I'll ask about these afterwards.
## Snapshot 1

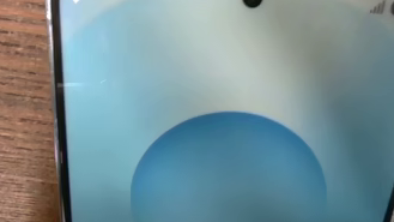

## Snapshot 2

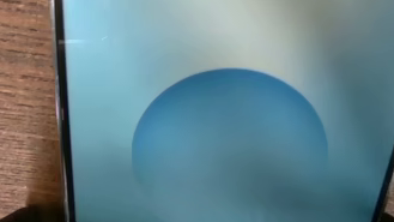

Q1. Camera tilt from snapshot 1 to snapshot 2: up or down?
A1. Down

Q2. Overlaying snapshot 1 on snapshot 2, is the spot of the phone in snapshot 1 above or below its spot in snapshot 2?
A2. Below

